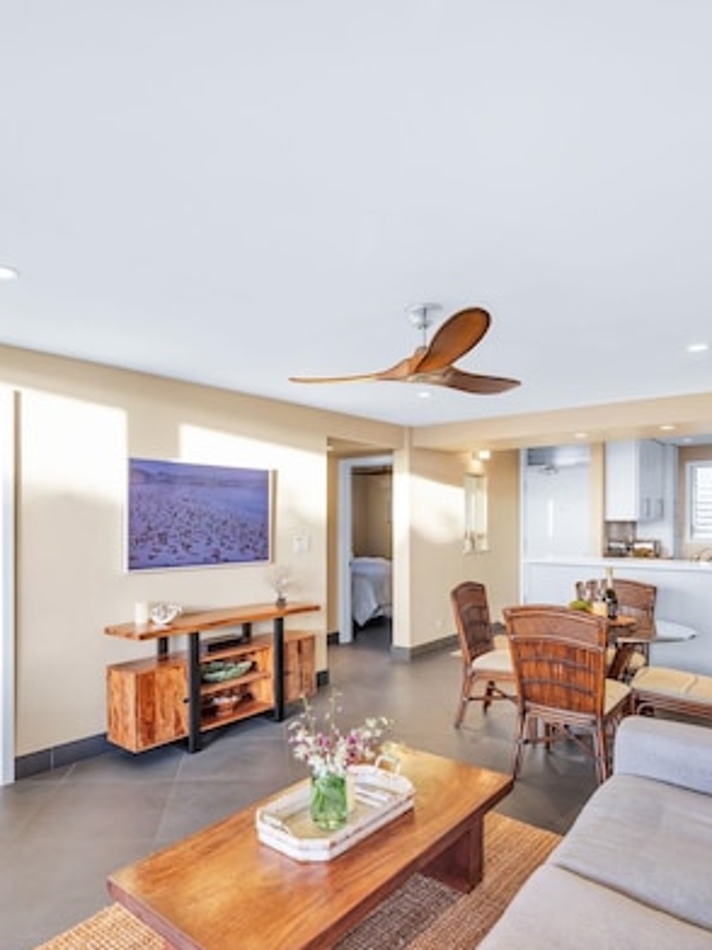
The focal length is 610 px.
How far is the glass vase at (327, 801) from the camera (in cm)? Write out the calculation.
Opposite edges: (329, 770), (329, 832)
Physical span ≈ 19.3 cm
Span in pixels = 832 − 770 = 62 px
Depth = focal length × physical span / span in pixels = 610 × 19.3 / 62 = 189.9 cm
